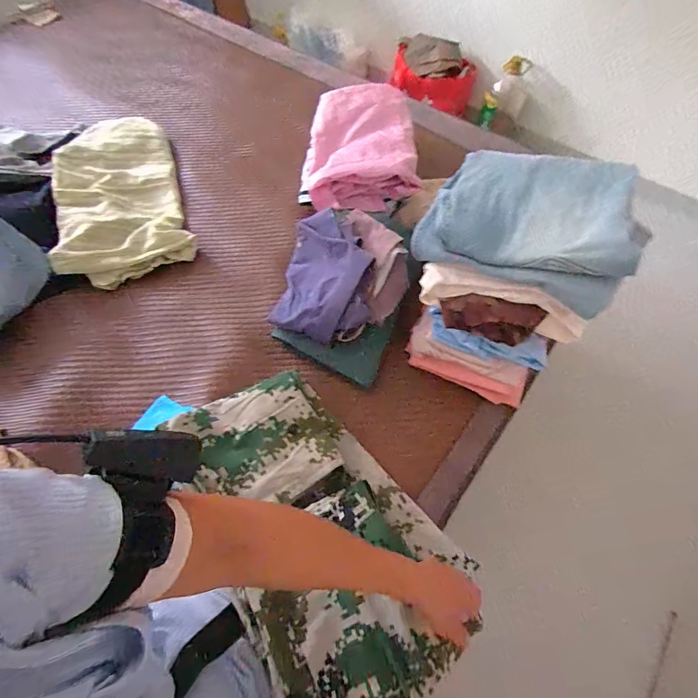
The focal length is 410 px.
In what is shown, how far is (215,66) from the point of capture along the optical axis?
111.7 centimetres

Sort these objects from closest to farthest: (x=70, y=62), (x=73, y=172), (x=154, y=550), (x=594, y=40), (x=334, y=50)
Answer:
(x=154, y=550) → (x=73, y=172) → (x=70, y=62) → (x=594, y=40) → (x=334, y=50)

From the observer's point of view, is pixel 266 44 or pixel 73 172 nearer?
pixel 73 172

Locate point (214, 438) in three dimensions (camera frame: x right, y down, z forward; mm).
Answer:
(-183, 122, 551)

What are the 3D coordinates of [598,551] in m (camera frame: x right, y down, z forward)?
(0.681, 0.552, 1.107)

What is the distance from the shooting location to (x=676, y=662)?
866mm

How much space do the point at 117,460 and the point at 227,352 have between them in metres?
0.43

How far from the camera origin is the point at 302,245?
68.3 centimetres

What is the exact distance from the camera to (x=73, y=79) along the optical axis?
3.561ft

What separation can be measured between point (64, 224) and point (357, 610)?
30.38 inches

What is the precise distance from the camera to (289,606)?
429 millimetres

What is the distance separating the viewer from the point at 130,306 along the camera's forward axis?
0.71 meters

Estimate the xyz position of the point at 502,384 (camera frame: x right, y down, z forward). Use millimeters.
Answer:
(227, 52, 598)

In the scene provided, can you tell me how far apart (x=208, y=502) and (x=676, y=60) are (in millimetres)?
2170

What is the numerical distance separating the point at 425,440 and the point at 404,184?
0.45 m

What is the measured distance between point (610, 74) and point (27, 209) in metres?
2.04

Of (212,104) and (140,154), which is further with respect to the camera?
(212,104)

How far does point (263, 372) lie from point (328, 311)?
0.15 m

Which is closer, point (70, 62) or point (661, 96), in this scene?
point (70, 62)

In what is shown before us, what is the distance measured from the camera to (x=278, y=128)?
1.19 m

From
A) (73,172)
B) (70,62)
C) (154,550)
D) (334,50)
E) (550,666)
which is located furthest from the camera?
(334,50)

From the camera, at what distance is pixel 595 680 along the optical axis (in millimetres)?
947

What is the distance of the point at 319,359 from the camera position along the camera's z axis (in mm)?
648
